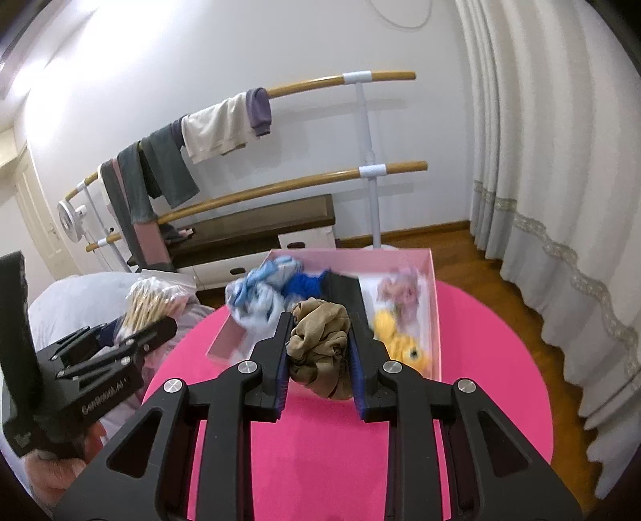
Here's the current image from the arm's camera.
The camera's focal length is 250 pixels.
Straight-line distance, the pink scrunchie seen at x=401, y=289 to the spot at x=139, y=133: 1906 mm.
Straight-line distance, the yellow knitted toy seen at x=401, y=345 to the black pouch seen at x=345, y=289: 133 mm.
Straight-line distance, the pink box seen at x=435, y=305 to the tan scrunchie seen at x=321, y=349: 274 mm.
Straight-line distance, the spot at x=511, y=273 to the spot at x=412, y=188: 903 mm.
Straight-line distance, the spot at x=324, y=451 to the spot at x=285, y=419: 65 mm.
Straight-line distance, the spot at x=208, y=271 to the spot at x=470, y=340: 1530 mm.
The spot at x=412, y=188 appears at a camera distance of 1634 mm.
Measured from the camera, the pink scrunchie seen at x=401, y=289 is 315 mm away.
